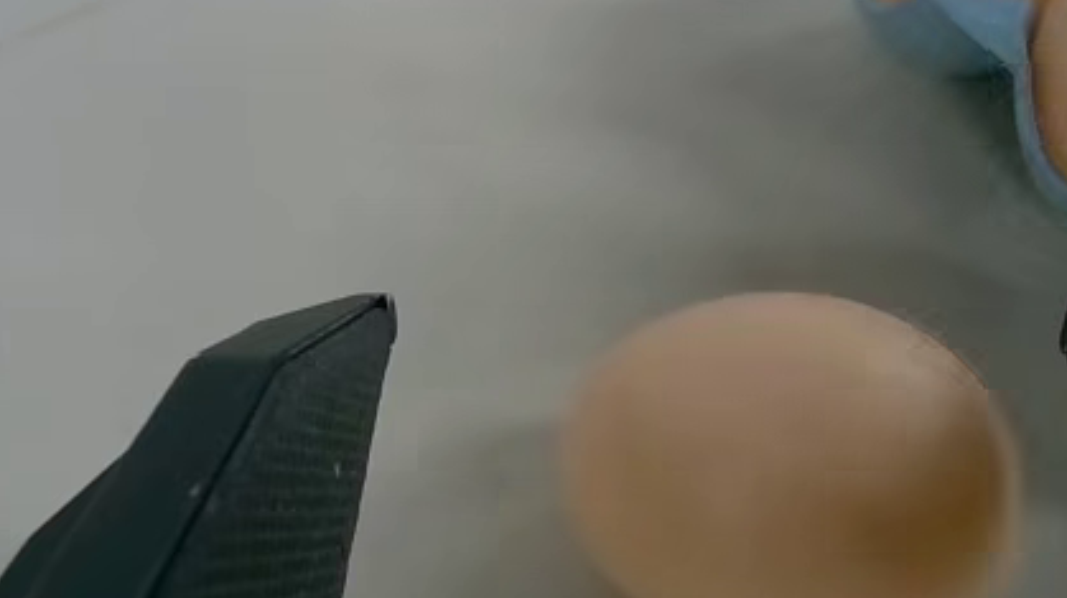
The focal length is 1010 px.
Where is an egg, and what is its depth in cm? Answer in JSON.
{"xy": [795, 469], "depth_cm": 9.5}
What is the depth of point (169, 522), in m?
0.061
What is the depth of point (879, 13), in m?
0.164
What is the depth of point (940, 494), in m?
0.096
